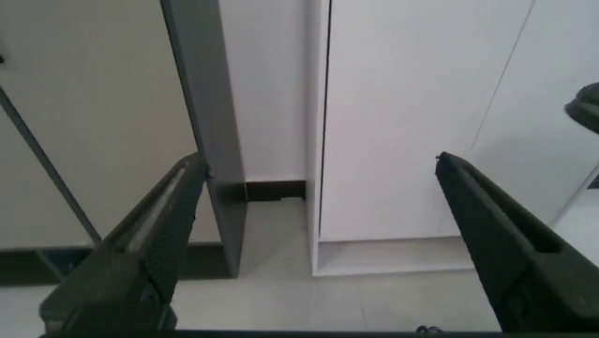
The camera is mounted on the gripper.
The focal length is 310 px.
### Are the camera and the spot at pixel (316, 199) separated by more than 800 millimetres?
No.

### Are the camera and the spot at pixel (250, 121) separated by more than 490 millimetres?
Yes.

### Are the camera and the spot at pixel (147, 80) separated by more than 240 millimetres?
Yes.

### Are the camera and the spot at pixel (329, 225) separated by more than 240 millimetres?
Yes.

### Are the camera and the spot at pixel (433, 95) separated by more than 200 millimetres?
Yes.

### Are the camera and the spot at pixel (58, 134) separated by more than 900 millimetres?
No.

